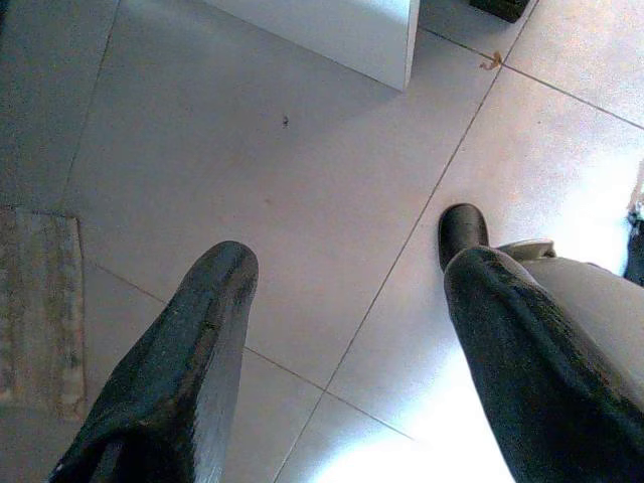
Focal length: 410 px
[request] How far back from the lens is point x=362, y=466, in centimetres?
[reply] 69.3 centimetres
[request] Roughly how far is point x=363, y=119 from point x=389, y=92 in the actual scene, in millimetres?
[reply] 53 millimetres
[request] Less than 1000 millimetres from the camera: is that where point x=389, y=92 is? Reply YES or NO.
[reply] YES
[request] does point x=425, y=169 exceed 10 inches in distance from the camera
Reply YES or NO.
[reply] YES
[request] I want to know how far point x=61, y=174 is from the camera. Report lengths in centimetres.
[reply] 74.2 centimetres
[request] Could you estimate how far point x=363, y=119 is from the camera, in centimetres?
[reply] 60.6 centimetres
